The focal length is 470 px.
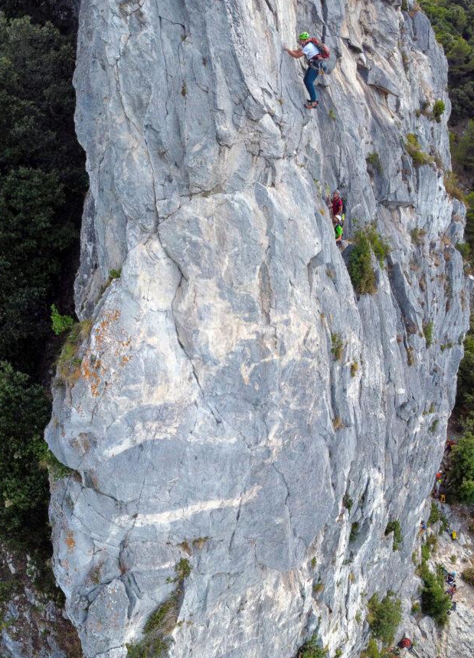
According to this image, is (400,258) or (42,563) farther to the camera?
(400,258)

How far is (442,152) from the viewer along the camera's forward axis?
28.3 metres

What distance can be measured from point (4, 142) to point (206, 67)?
10.8 meters

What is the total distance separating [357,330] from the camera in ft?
60.0

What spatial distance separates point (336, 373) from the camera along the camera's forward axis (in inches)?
676

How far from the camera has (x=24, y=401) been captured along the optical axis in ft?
52.1

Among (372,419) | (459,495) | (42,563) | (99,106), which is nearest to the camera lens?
(99,106)

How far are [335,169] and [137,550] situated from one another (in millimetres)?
15466

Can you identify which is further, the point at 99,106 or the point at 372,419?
the point at 372,419

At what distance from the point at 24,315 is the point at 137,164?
8.45 metres

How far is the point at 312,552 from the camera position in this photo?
17725 mm

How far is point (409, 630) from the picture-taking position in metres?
25.9

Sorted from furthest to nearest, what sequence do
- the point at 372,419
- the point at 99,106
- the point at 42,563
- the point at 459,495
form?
the point at 459,495 > the point at 372,419 > the point at 42,563 > the point at 99,106

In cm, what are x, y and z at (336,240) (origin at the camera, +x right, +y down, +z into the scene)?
(396, -353, 1872)

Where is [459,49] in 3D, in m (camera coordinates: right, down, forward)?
(21.25, -26.75, 45.67)

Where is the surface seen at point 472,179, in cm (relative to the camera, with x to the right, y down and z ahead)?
(2236, -1419, 4515)

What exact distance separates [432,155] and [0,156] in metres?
21.7

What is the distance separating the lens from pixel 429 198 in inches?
975

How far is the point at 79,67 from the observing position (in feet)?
45.1

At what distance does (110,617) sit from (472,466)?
25917 mm

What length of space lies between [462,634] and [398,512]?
1053cm

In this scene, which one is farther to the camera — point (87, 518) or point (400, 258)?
point (400, 258)

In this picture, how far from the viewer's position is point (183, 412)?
1310cm
